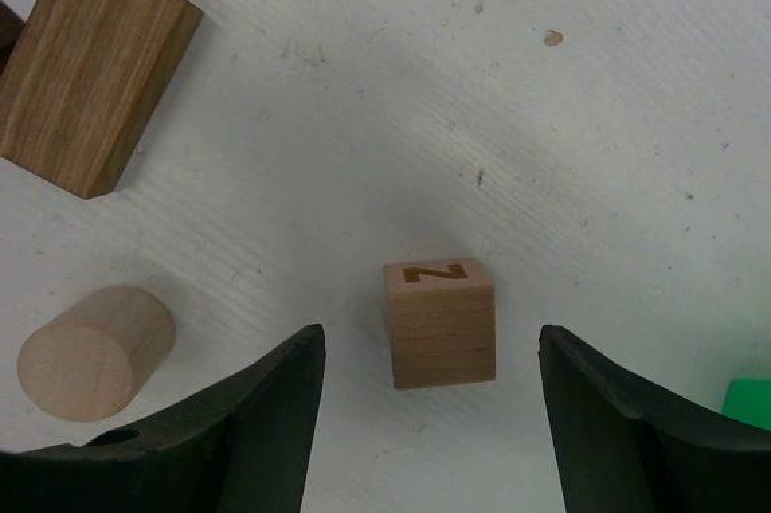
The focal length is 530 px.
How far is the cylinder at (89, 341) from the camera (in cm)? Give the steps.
Real size ≈ 3.0 cm
Opposite edges: (67, 309), (130, 399)
Apparent size = √((130 − 67)² + (399 − 309)²) = 110 px
Distance from the camera = focal length × real size / apparent size = 530 × 3.0 / 110 = 14.5 cm
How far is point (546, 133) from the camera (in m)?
0.165
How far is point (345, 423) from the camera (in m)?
0.183
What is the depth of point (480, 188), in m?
0.168
